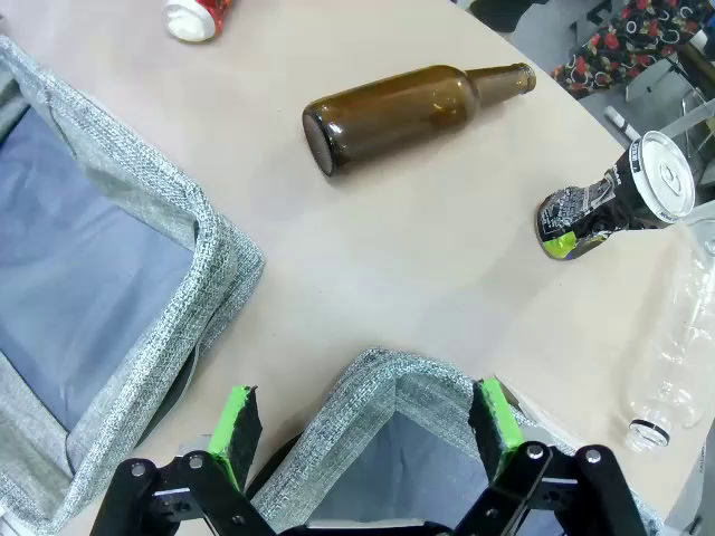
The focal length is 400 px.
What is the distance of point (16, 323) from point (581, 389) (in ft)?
1.47

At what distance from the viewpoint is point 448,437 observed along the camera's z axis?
0.26 m

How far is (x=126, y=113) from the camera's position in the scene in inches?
10.39

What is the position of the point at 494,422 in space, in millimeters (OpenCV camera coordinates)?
(41, 44, 111)

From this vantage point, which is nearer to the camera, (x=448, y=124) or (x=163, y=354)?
(x=163, y=354)

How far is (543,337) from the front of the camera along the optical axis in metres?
0.29

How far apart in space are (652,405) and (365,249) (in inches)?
12.18

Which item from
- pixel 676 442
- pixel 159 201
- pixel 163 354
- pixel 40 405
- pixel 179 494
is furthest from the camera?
pixel 676 442

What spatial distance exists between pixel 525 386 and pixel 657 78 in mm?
1948

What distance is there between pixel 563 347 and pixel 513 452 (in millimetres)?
225

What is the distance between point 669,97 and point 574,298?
2007 millimetres

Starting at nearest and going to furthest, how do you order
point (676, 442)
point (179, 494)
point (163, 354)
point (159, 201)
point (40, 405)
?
1. point (179, 494)
2. point (163, 354)
3. point (159, 201)
4. point (40, 405)
5. point (676, 442)

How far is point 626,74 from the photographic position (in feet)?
2.83

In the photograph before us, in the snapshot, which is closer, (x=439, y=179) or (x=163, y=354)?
(x=163, y=354)

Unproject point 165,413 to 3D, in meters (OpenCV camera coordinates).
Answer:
(-0.126, 0.089, 0.232)

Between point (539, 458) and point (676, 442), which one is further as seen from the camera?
point (676, 442)

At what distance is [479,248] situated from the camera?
28.9 centimetres

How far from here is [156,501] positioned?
0.271ft

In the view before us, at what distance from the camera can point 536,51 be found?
1355mm

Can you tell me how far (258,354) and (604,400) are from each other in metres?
0.28

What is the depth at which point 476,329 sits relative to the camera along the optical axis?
279 mm

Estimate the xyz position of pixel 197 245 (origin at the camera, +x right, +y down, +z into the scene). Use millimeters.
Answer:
(-65, -13, 153)

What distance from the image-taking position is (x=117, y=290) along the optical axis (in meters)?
0.24
